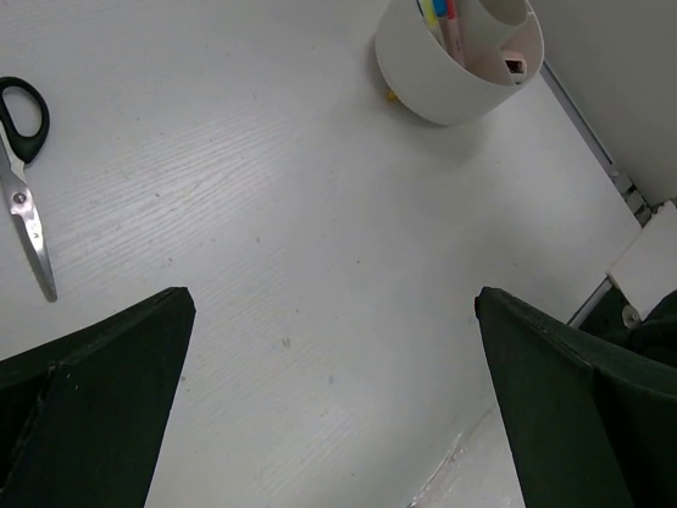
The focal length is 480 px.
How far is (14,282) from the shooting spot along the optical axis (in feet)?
1.008

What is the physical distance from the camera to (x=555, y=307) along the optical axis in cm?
49.2

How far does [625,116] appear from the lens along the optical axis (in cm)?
62.0

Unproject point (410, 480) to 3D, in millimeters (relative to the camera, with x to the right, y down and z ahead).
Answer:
(57, 180, 379)

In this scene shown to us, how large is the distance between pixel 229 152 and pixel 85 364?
31.7cm

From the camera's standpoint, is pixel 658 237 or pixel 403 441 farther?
pixel 658 237

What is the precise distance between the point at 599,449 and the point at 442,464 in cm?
34.8

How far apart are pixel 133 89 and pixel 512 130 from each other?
15.66 inches

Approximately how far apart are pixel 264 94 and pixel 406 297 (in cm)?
21.8

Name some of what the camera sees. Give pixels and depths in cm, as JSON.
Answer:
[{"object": "thin pink-red pen", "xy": [449, 0], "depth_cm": 39.2}]

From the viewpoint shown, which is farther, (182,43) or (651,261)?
(651,261)

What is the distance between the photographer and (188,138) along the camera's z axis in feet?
1.245

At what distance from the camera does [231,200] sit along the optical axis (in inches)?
14.96

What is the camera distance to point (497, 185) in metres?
0.506

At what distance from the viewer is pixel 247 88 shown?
0.412 m

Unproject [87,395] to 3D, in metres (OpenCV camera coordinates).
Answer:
(-0.049, 0.027, 0.094)

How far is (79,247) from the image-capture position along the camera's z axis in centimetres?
32.8

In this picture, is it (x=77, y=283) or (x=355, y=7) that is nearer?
(x=77, y=283)
